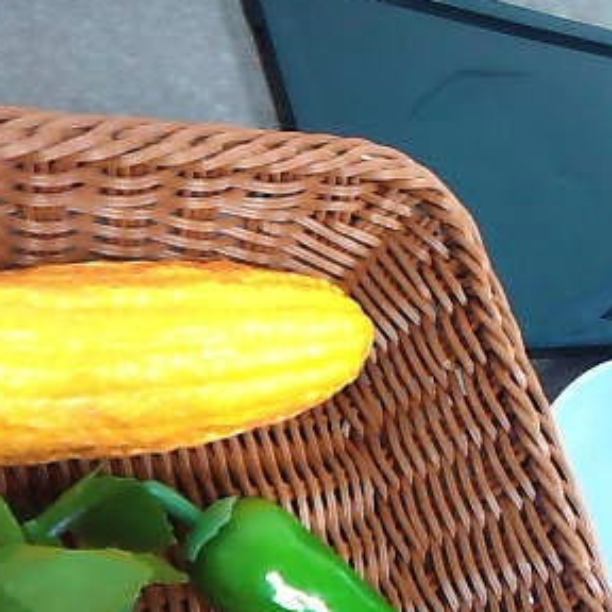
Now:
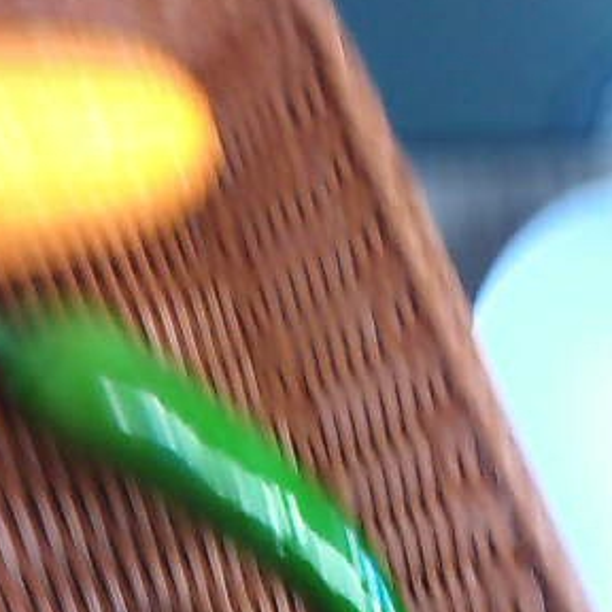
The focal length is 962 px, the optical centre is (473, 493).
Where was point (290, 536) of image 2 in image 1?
out of view
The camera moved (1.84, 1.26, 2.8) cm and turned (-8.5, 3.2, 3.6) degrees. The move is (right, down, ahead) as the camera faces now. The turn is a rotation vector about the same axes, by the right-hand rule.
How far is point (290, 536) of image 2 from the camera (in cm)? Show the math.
Same point in image 1: out of view, so can't triangulate
Estimated depth ≈ 23.5 cm
